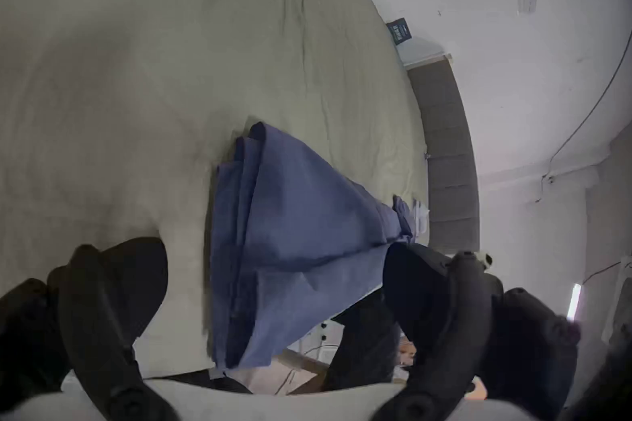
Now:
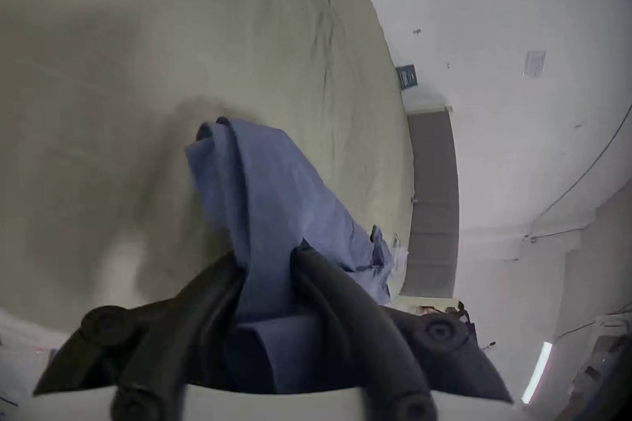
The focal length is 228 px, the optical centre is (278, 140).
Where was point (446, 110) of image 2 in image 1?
[445, 58]
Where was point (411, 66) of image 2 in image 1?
[401, 20]
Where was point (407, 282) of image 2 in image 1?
[432, 241]
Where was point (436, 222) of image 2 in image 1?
[453, 176]
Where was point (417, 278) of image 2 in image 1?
[441, 235]
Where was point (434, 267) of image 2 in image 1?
[458, 222]
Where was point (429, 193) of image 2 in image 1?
[441, 147]
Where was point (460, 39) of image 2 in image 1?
out of view
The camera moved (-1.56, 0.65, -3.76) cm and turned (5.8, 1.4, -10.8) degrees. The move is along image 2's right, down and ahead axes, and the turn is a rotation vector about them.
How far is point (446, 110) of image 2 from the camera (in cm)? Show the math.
Match in image 1: (445, 58)
Lens distortion: too large to triangulate
Depth by eye ~ 123.6 cm
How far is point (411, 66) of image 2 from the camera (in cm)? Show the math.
Match in image 1: (401, 20)
Lens distortion: too large to triangulate
Depth by eye ~ 116.5 cm
